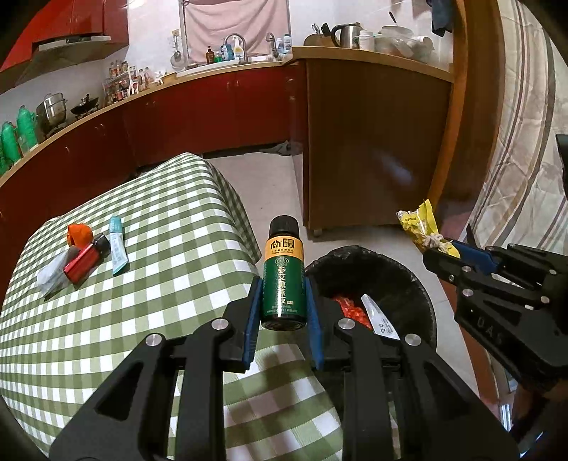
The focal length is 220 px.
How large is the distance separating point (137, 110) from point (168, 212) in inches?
72.89

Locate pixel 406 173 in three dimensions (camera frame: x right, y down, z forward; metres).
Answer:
(0.476, -0.217, 0.745)

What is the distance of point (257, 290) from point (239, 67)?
68.21 inches

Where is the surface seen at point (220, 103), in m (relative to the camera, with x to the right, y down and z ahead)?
(-0.501, -0.982, 1.449)

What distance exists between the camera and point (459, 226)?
32.58 inches

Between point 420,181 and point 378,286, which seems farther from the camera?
point 420,181

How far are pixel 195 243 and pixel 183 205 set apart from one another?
78 mm

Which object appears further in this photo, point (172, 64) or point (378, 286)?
point (172, 64)

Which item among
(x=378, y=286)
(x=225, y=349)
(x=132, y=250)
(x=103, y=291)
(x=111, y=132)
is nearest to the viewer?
(x=225, y=349)

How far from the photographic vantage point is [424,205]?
6.75 inches

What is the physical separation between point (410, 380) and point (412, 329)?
0.882 ft

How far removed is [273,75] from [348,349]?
1762mm

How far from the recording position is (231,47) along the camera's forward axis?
154.0cm

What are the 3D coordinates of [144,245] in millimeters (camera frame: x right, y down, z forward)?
(-152, 18, 202)

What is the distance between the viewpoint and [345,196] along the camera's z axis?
824 millimetres

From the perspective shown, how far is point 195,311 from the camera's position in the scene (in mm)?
147

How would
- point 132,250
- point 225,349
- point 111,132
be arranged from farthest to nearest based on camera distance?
point 111,132 → point 132,250 → point 225,349

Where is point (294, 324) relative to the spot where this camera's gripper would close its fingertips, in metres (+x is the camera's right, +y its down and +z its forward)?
(0.005, 0.012, -0.031)

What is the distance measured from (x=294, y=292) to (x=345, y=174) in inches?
28.55

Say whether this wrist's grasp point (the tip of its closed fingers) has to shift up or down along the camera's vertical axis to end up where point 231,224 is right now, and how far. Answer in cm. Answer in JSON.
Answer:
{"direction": "up", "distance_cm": 4.0}

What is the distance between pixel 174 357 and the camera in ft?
0.20

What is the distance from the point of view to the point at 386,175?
75.6 centimetres

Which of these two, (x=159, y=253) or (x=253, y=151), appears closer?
(x=159, y=253)

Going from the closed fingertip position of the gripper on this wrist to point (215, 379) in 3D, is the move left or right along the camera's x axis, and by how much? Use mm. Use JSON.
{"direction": "left", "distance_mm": 20}

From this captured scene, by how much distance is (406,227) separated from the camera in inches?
6.85

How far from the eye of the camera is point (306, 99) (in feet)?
1.91

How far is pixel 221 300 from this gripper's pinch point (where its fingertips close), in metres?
0.06
